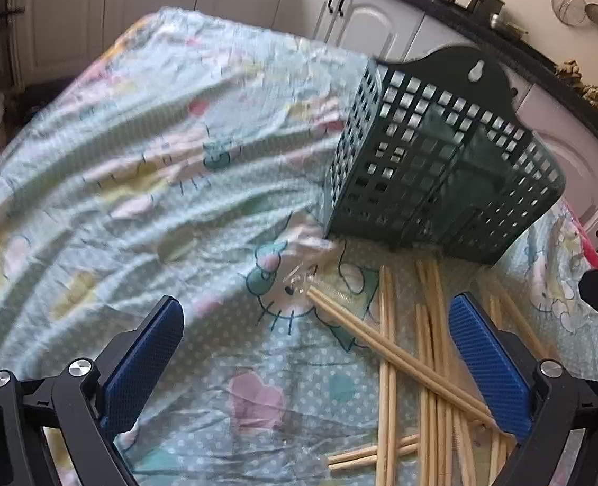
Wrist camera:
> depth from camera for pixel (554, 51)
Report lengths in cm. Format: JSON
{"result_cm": 79.2}
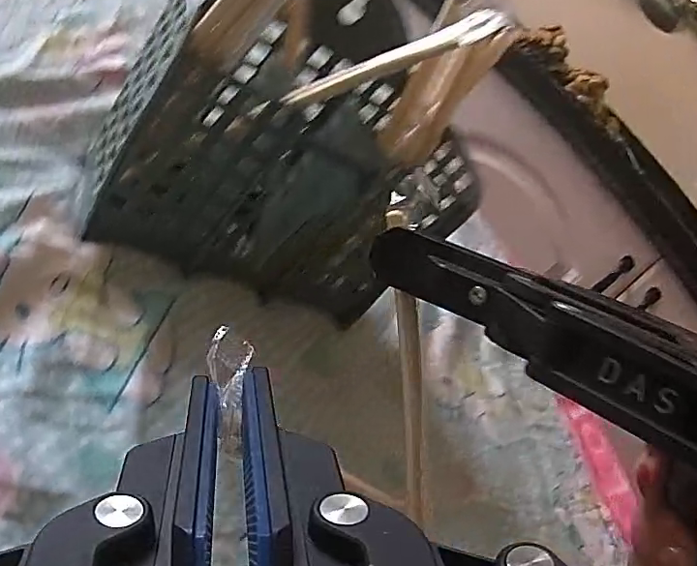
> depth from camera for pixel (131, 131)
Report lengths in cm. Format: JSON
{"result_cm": 23.0}
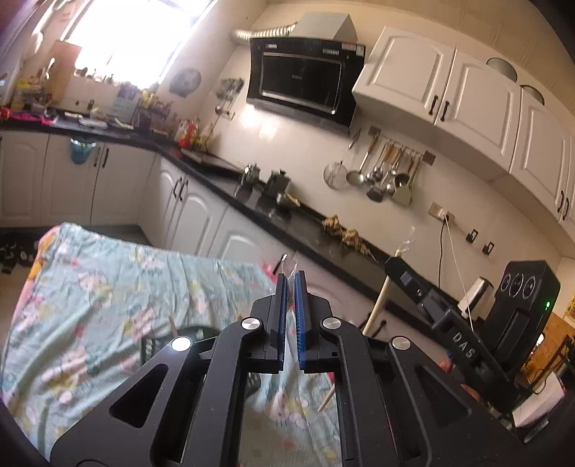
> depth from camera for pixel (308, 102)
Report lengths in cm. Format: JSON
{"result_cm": 125.7}
